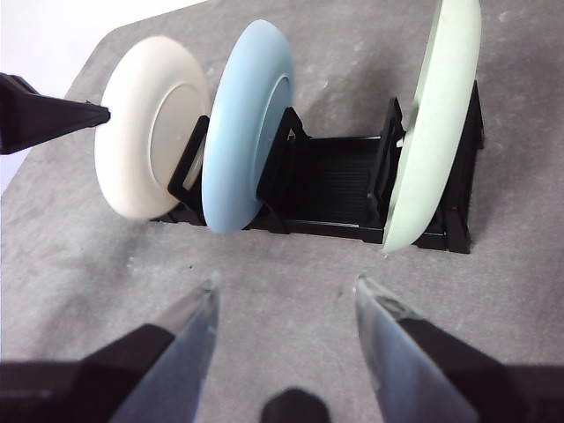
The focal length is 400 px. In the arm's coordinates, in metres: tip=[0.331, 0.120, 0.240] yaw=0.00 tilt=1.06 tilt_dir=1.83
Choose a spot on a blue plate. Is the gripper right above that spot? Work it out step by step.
Blue plate: pixel (253, 97)
Going straight down, the gripper lands at: (410, 407)
Offset right in the image ≈ -0.052 m
Offset up in the image ≈ 0.185 m
Image right, in the arm's axes = (cos(yaw), sin(yaw)) = (cos(0.00), sin(0.00)) = (1.000, 0.000)
Image up, in the arm's axes = (-sin(yaw), cos(yaw)) = (0.000, 1.000)
Move = offset right * image right + offset up * image up = -0.052 * (1.000, 0.000) + 0.185 * (0.000, 1.000) = (-0.052, 0.185) m
Goal = tip + move = (0.331, 0.120) + (-0.052, 0.185) = (0.279, 0.305) m
Length of the move = sqrt((-0.052)^2 + 0.185^2) = 0.192 m
Lined up (within 0.02 m)? 0.192 >= 0.02, so no
